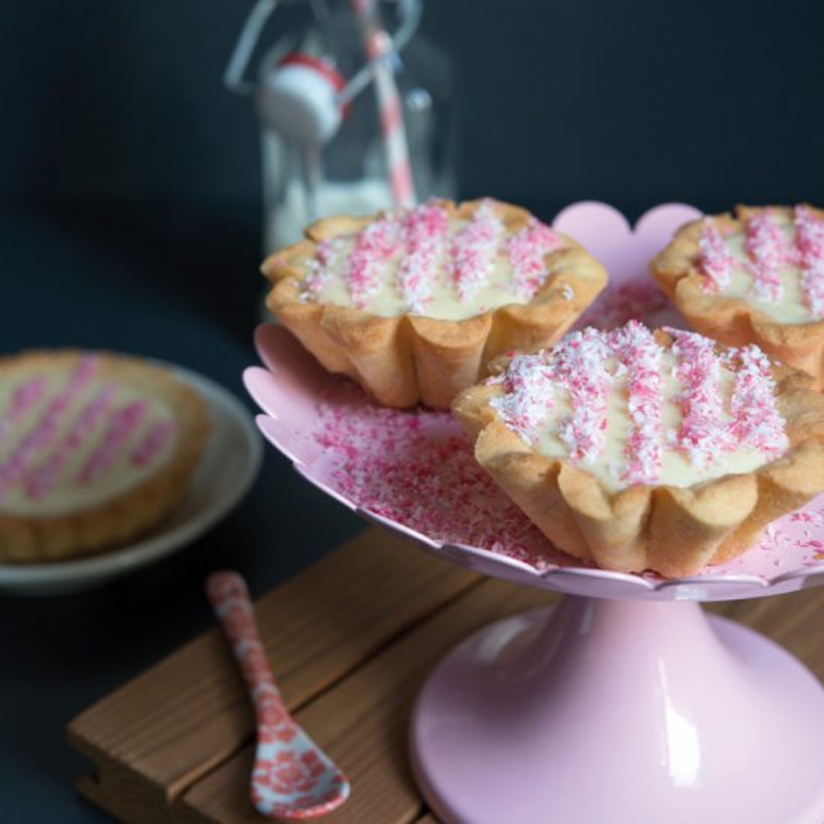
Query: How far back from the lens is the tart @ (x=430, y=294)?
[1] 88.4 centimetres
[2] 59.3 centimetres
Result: 2
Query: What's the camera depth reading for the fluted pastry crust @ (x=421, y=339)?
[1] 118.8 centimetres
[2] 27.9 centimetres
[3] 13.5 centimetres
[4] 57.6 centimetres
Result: 4
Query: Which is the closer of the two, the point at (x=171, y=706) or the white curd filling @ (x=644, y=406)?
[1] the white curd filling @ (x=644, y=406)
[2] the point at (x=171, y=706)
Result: 1
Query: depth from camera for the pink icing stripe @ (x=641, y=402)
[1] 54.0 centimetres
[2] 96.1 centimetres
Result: 1
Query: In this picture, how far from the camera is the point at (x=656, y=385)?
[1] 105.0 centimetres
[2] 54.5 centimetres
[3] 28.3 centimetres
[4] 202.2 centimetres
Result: 2
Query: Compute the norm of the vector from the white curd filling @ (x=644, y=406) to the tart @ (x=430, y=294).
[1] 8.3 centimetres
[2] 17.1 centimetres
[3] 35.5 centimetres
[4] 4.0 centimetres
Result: 1
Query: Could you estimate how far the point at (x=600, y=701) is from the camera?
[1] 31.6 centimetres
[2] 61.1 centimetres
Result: 2
